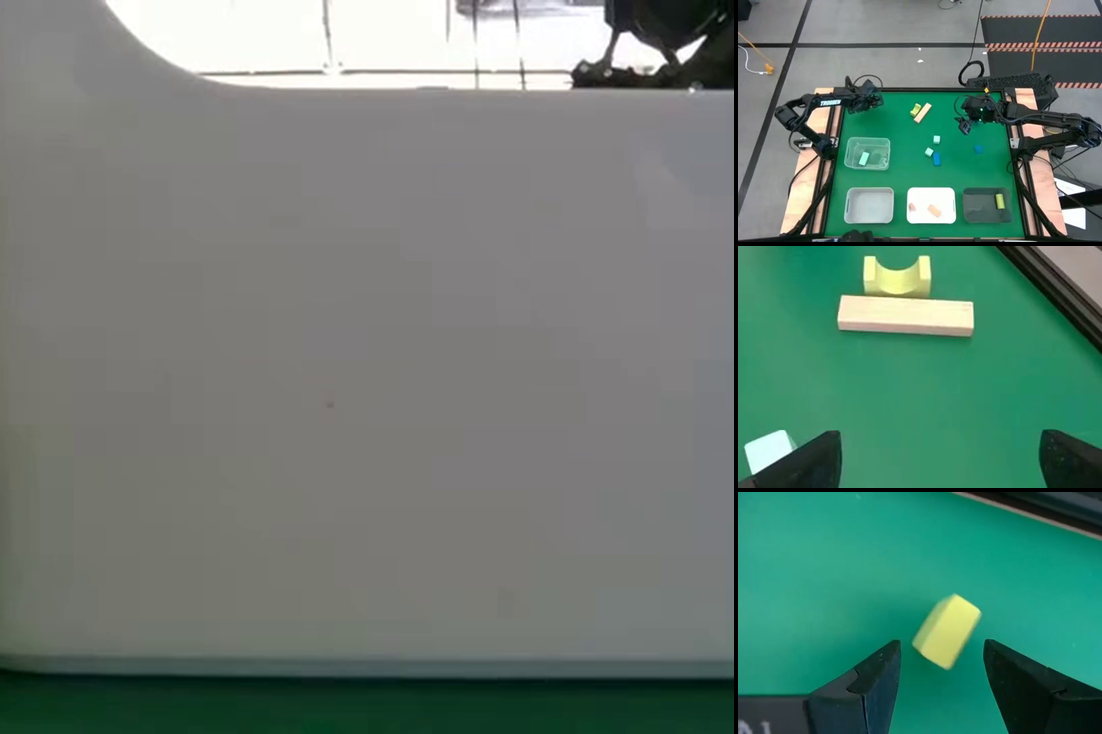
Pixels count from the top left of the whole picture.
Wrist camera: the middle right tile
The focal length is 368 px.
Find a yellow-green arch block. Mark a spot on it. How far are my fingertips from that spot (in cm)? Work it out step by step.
Where the fingertips would meet: at (939, 444), depth ≈ 10.9 cm
Yellow-green arch block: at (896, 274), depth ≈ 34.5 cm
Ahead = object depth − fingertip depth = 34.5 − 10.9 = 23.6 cm
Right of the fingertips ≈ -1.7 cm
Down from the fingertips ≈ -12.0 cm
Distance = √(ahead² + right² + down²) = √(23.6² + (-1.7)² + (-12.0)²) = 26.5 cm
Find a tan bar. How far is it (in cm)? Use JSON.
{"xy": [906, 314], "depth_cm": 32.6}
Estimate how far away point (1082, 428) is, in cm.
29.3
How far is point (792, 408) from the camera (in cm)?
29.7
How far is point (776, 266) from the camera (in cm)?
36.9
